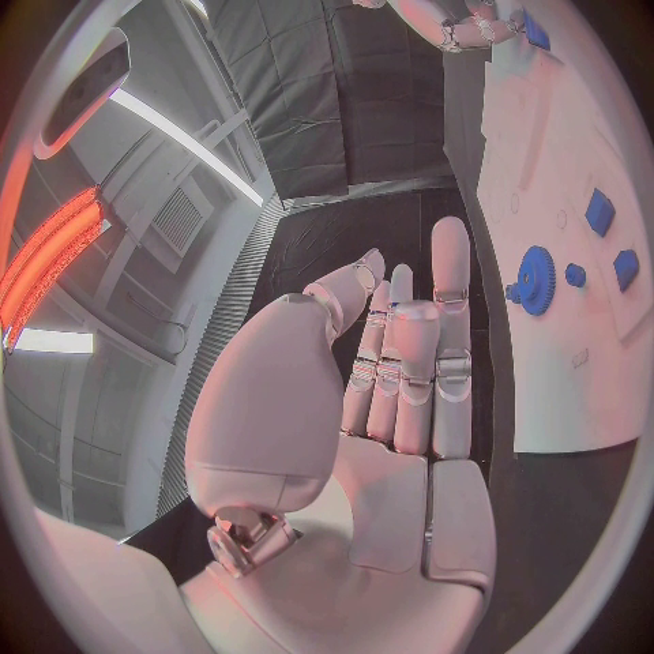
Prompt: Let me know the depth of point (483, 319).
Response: It's 61.7 centimetres away.

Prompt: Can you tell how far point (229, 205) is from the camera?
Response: Depth: 184.0 centimetres.

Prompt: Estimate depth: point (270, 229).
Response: That's 132.7 centimetres.

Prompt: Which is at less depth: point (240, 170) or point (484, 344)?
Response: Pretty sure it's point (484, 344).

